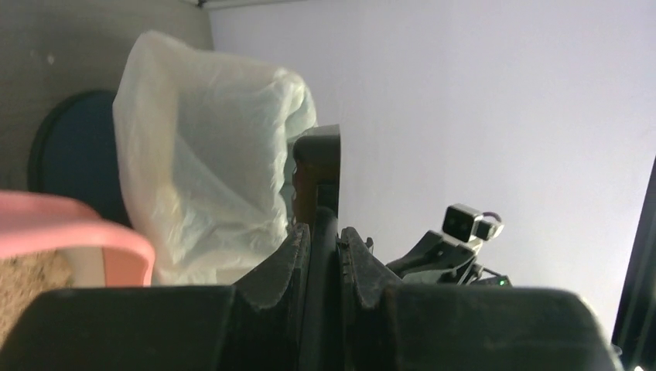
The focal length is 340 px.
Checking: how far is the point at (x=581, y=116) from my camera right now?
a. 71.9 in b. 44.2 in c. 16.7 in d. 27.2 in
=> d
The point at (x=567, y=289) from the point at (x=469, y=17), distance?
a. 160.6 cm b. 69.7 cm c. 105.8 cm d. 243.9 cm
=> b
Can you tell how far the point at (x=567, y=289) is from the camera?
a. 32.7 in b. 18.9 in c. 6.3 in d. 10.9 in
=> a
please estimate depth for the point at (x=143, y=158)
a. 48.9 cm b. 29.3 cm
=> b
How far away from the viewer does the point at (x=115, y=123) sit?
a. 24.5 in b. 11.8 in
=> b
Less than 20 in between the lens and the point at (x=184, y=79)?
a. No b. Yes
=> b
